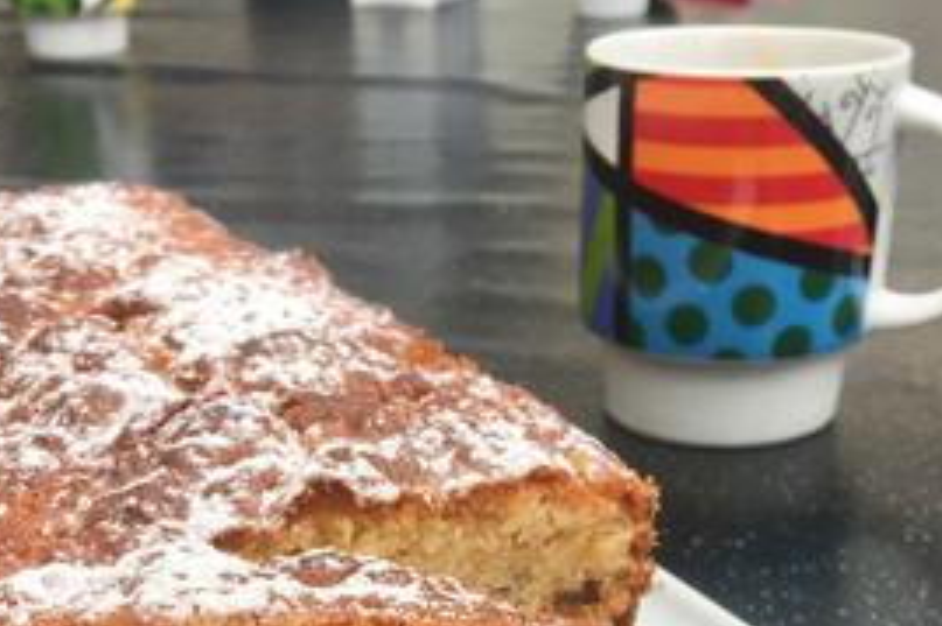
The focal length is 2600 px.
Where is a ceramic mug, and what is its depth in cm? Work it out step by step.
Position in the image: (754, 222)
Edge pixels: (656, 435), (845, 33)
Span in the image = sqrt((845 - 656)^2 + (435 - 33)^2) = 444 px
True span: about 8.9 cm
Distance from the camera = focal length * true span / span in the image = 2600 * 8.9 / 444 = 52.1 cm
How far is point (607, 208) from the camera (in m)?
0.531
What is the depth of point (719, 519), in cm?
52.1
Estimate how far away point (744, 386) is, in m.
0.545
